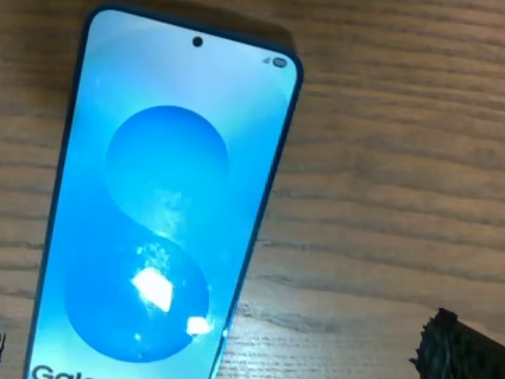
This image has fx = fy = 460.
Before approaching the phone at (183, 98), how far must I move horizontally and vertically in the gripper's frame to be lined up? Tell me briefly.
Go 0.3 inches to the left and 1.2 inches up.
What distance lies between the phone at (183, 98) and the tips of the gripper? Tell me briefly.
Something like 3.4 inches.
